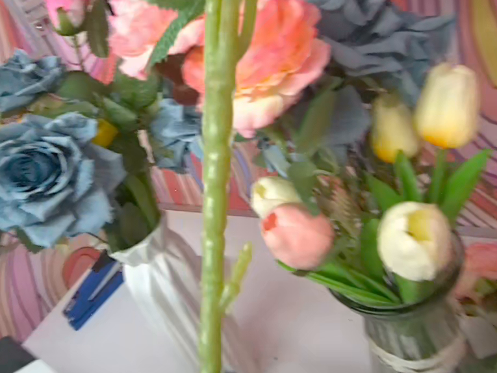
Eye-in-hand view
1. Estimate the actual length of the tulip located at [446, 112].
Approximately 0.05 metres
